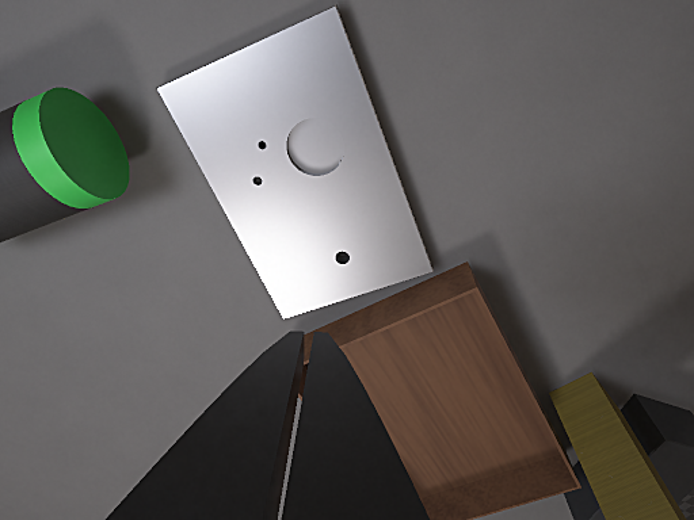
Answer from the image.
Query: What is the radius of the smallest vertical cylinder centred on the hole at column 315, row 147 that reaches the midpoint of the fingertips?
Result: Around 24 mm
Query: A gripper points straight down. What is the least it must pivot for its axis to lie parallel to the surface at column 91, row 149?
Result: Around 0 deg
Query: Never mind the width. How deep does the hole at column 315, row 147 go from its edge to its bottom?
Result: Around 4 mm
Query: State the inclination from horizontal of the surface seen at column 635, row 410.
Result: Around 90 deg
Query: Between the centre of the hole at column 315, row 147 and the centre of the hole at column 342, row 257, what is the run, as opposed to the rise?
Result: Around 67 mm
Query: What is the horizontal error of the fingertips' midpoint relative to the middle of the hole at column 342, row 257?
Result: Around 45 mm
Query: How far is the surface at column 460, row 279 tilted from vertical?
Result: Around 0 deg
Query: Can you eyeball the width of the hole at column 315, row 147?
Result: Around 31 mm
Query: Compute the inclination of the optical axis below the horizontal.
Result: Around 62 deg
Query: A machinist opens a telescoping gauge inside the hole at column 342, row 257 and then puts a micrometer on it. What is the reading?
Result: Around 9 mm
